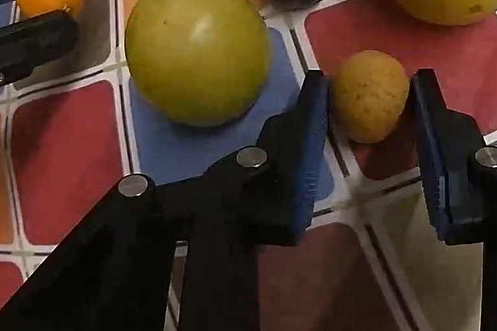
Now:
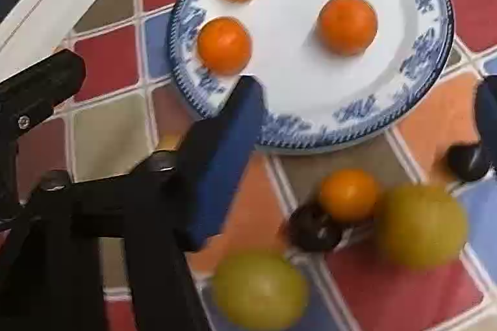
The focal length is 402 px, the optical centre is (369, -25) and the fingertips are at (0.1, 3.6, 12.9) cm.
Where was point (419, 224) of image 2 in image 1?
out of view
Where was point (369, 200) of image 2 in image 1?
out of view
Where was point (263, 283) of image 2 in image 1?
[198, 17]
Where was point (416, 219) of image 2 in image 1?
out of view
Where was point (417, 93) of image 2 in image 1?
out of view
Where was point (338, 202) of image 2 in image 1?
out of view
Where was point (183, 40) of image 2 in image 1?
out of view
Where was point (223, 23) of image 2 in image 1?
out of view
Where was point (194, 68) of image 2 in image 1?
out of view
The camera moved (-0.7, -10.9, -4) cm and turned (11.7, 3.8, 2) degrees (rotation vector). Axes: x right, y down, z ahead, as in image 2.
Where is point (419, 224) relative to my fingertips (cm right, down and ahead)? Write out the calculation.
In image 1: out of view, so can't triangulate
Depth by eye ≈ 15.8 cm
Right of the camera ≈ 2.3 cm
Down from the camera ≈ 11.5 cm
From the fingertips = (right, down, depth) − fingertips = (2.3, 11.5, 15.8) − (0.1, 3.6, 12.9) = (2.2, 7.9, 2.9) cm
Between the fingers? no
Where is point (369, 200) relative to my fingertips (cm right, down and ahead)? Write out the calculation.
In image 1: out of view, so can't triangulate
Depth by eye ≈ 18.4 cm
Right of the camera ≈ 0.0 cm
Down from the camera ≈ 11.7 cm
From the fingertips = (right, down, depth) − fingertips = (0.0, 11.7, 18.4) − (0.1, 3.6, 12.9) = (-0.1, 8.1, 5.5) cm
Between the fingers? no
